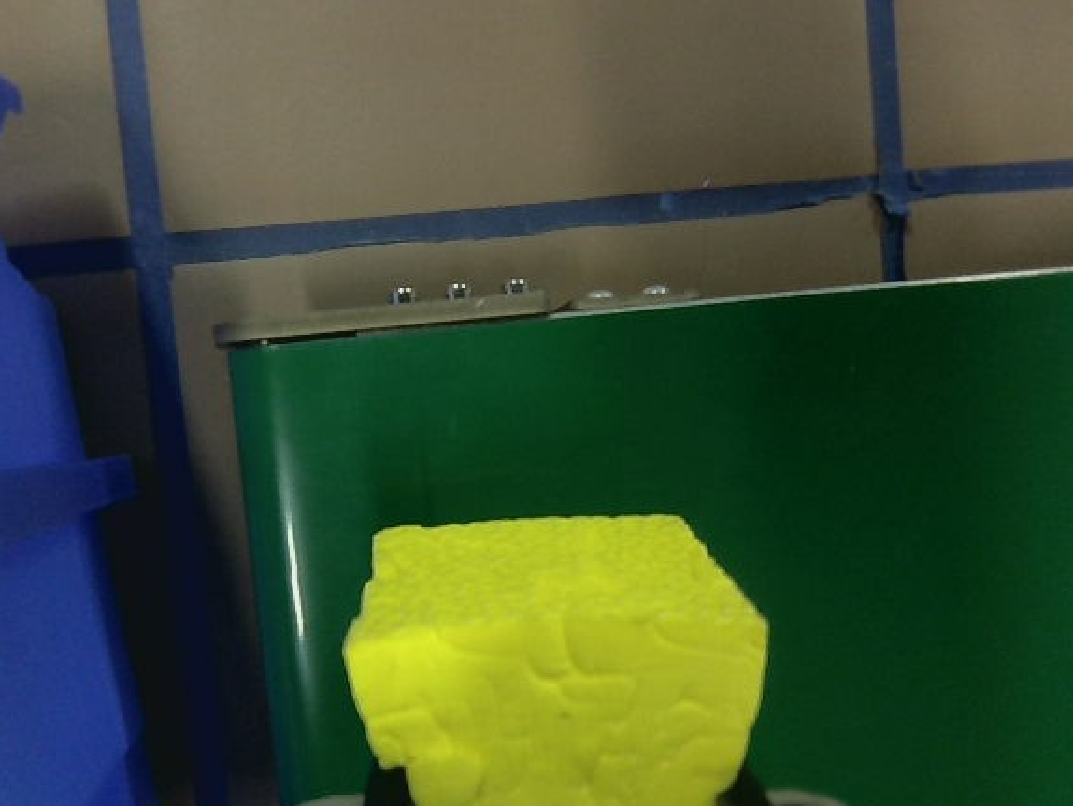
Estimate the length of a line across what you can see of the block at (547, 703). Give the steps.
Physical size ≈ 5.7 cm
Endpoints: (357, 703), (758, 703)
Size in the image = 758 - 357 = 401 px
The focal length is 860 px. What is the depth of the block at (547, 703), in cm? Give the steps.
Distance = focal length × physical size / size in the image = 860 × 5.7 / 401 = 12.2 cm
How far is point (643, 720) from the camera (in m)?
0.122
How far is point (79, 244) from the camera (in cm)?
26.8
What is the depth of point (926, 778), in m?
0.225
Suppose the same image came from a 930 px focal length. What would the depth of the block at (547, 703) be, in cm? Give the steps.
Distance = focal length × physical size / size in the image = 930 × 5.7 / 401 = 13.2 cm
